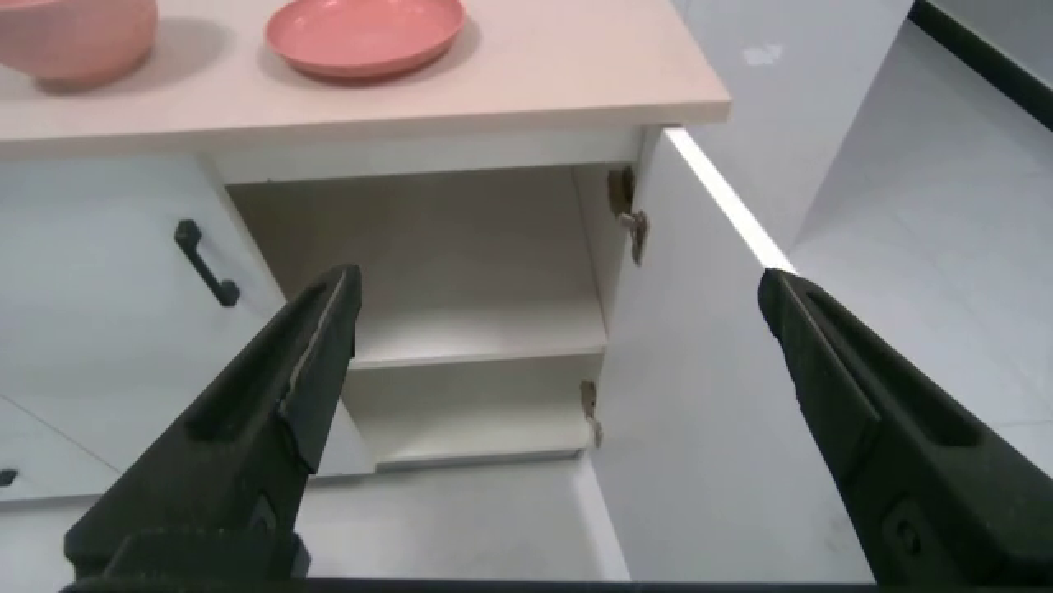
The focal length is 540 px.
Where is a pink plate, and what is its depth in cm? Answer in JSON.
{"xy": [341, 38], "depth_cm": 48.7}
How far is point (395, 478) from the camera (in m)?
1.020
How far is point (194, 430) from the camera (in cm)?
7.8
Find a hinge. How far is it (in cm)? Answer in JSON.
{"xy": [586, 384], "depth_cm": 88.6}
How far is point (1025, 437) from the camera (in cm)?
108.1
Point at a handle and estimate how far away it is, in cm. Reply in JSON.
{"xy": [188, 233], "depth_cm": 48.3}
